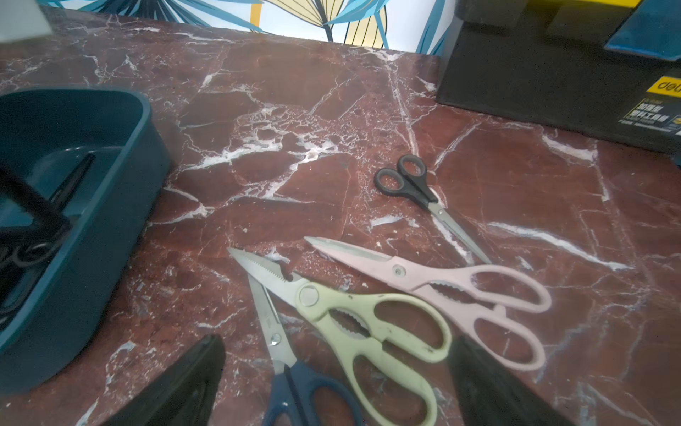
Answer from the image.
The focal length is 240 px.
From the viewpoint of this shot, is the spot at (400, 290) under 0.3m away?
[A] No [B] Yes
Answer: B
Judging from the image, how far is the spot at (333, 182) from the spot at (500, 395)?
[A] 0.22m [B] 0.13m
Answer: A
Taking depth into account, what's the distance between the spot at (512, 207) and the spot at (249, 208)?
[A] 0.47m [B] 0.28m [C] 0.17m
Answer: B
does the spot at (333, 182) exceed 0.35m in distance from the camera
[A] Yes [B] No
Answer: B
